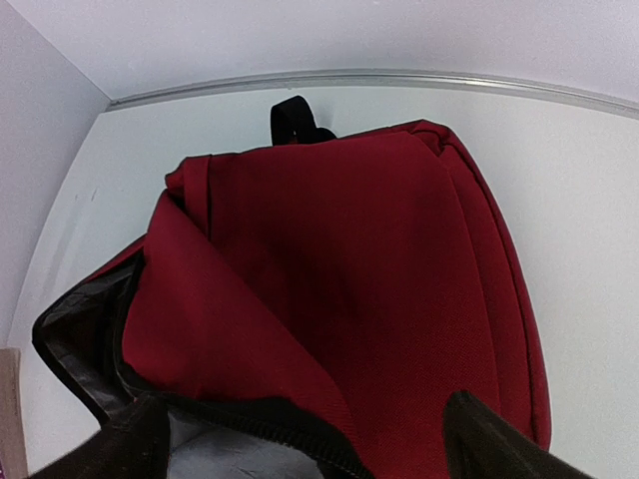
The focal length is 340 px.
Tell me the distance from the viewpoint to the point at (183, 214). It's roughly 20.9 centimeters from the lens.
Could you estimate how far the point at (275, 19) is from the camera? That's 37.6 centimeters.
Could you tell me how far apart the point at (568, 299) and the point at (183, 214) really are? 31.1 centimeters
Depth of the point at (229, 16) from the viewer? The depth is 38.5 centimeters.
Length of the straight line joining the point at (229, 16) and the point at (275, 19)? About 6.7 centimeters.
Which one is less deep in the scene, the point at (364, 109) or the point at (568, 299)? The nearer one is the point at (568, 299).
